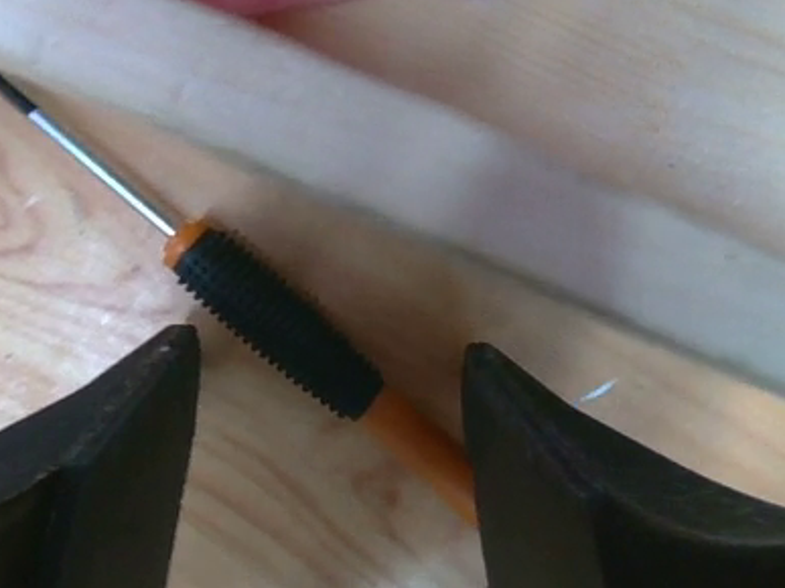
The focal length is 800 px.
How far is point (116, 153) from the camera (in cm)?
14.9
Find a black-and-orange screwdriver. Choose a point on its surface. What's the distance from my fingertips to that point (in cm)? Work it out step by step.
Where the fingertips would meet: pixel (327, 357), depth ≈ 14.9 cm
Black-and-orange screwdriver: pixel (244, 292), depth ≈ 14.2 cm
Ahead = object depth − fingertip depth = 14.2 − 14.9 = -0.7 cm
Right of the fingertips ≈ -1.5 cm
Down from the fingertips ≈ -1.2 cm
Total distance = √(ahead² + right² + down²) = √((-0.7)² + (-1.5)² + (-1.2)²) = 2.0 cm
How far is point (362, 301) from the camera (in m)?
0.151
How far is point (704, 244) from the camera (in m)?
0.099
